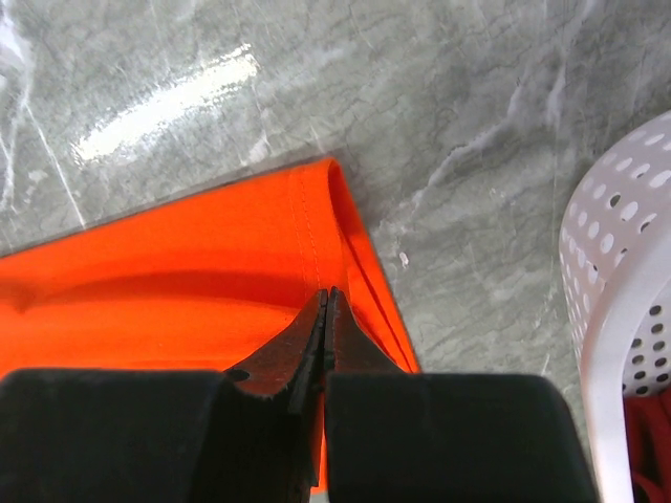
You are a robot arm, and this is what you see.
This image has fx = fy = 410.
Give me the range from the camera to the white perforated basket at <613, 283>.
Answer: Measured from the camera, the white perforated basket at <613, 283> is 10.2 centimetres away.
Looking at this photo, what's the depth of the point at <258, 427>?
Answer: From the lens, the point at <258, 427> is about 4.7 centimetres away.
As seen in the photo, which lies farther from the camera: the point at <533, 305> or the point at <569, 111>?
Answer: Of the point at <533, 305> and the point at <569, 111>, the camera is farther from the point at <533, 305>.
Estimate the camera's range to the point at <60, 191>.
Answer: The scene depth at the point at <60, 191> is 19.2 centimetres.
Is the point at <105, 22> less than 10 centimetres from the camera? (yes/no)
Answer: No
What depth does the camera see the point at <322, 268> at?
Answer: Looking through the camera, the point at <322, 268> is about 19.1 centimetres away.
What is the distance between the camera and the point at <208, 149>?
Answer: Seen from the camera, the point at <208, 149> lies at a depth of 17.9 centimetres.
